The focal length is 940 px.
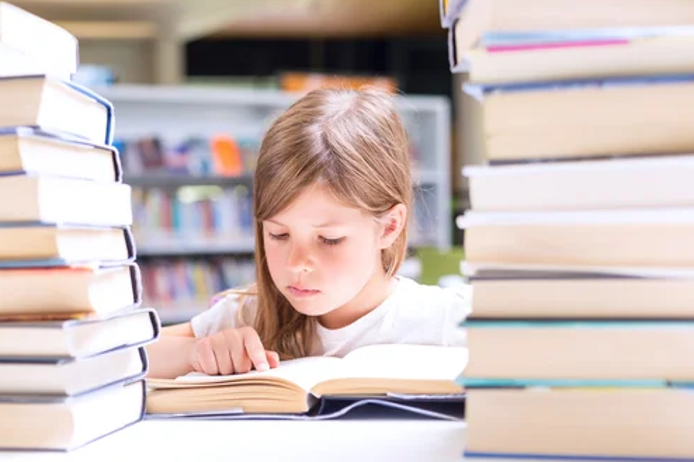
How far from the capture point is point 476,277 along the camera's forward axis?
65 centimetres

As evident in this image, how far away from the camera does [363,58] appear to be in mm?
10765

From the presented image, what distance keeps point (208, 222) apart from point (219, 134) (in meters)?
0.48

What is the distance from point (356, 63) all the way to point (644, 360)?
10.4m

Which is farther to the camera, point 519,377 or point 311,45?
point 311,45

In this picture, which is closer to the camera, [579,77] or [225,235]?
[579,77]

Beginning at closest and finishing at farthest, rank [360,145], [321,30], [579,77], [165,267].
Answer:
[579,77], [360,145], [165,267], [321,30]

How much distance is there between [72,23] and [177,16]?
1.21m

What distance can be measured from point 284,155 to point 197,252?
11.7 ft

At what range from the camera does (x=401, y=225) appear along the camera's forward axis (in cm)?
156

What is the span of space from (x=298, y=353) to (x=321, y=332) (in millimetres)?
60

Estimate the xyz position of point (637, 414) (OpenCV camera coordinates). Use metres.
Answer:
(0.20, 0.12, 0.64)

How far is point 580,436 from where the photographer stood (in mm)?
652

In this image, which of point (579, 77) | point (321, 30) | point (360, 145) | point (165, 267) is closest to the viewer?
point (579, 77)

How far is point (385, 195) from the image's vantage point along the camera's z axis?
1531 millimetres

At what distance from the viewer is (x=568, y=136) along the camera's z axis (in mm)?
649

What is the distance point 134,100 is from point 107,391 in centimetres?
436

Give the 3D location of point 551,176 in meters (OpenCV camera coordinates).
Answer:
(0.14, -0.04, 0.64)

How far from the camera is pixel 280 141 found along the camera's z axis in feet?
4.81

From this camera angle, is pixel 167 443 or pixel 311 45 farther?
pixel 311 45

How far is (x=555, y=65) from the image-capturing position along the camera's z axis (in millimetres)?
647

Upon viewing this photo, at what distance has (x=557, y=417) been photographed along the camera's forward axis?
651 mm

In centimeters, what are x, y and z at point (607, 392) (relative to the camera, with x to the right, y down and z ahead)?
(18, 11, 64)
